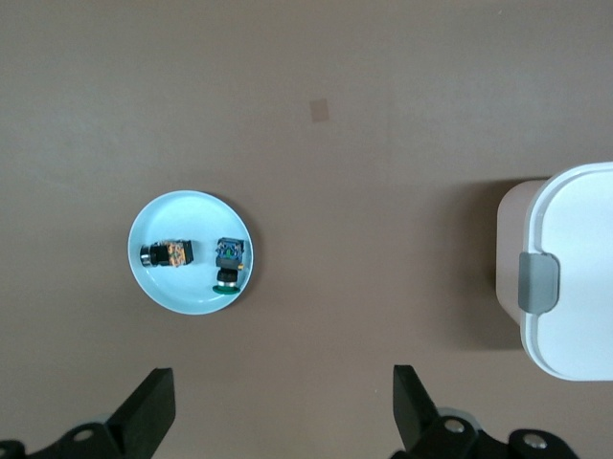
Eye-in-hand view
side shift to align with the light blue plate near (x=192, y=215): Left by 16.1 cm.
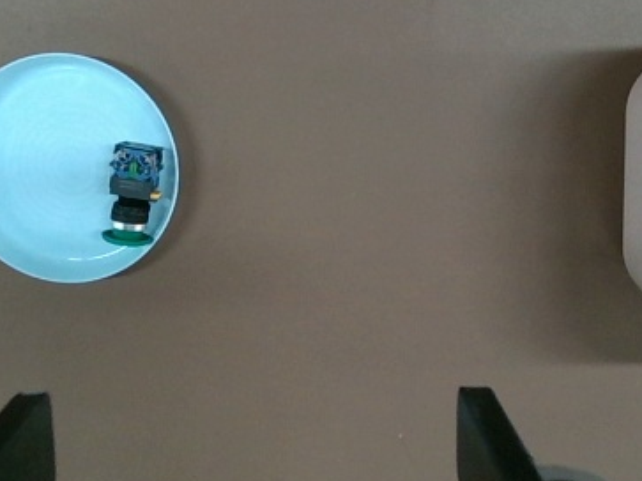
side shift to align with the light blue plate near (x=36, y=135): Left by 20.5 cm.
